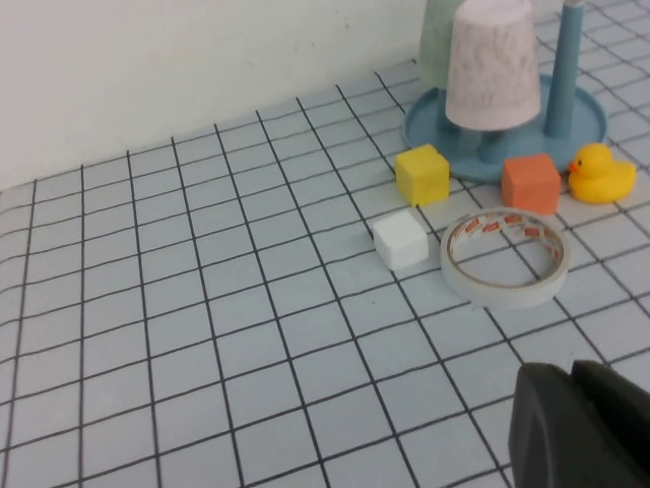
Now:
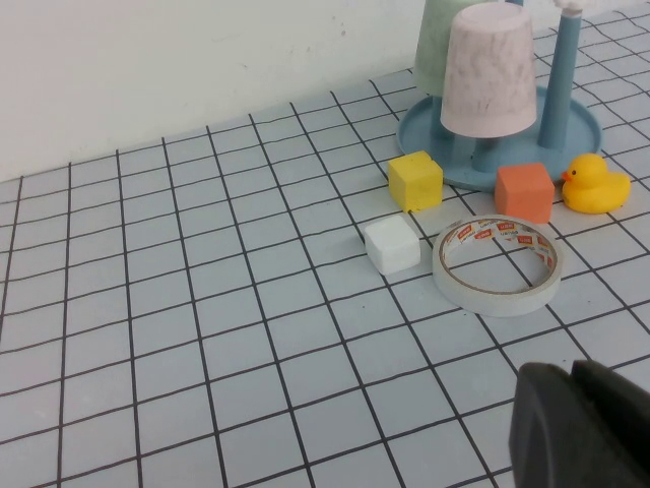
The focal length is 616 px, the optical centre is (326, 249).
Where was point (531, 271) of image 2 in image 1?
[538, 264]
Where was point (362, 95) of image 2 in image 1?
[367, 88]
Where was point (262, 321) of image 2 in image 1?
[274, 319]
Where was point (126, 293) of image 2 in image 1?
[141, 294]
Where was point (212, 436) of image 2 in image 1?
[228, 434]
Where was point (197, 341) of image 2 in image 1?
[211, 340]
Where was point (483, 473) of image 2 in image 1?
[493, 466]
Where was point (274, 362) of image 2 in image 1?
[287, 359]
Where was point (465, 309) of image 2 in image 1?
[473, 303]
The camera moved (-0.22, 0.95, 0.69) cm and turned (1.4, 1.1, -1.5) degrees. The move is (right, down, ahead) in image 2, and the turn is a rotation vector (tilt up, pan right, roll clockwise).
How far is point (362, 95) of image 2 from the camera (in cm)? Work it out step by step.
Match in image 1: (367, 88)
Lens distortion: small
With the camera's turn undone = (367, 88) rotated by (-1.4, -1.1, 1.5) degrees = (359, 105)
Disparity in y = 105 - 95 = 10 px
Pixels from centre = 105 - 249 = -144 px
Depth = (focal length * move down - pixels from centre * move ahead) / disparity = (616 * 0.95 - (-144) * 0.69) / 10 = (585.2 - (-99.36)) / 10 = 684.56 / 10 = 68.5 cm
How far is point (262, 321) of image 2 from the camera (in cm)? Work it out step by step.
Match in image 1: (274, 319)
Lens distortion: small
With the camera's turn undone = (274, 319) rotated by (-1.4, -1.1, 1.5) degrees = (260, 333)
Disparity in y = 333 - 321 = 12 px
Pixels from centre = 333 - 249 = 84 px
Depth = (focal length * move down - pixels from centre * move ahead) / disparity = (616 * 0.95 - 84 * 0.69) / 12 = (585.2 - 57.96) / 12 = 527.24 / 12 = 43.9 cm
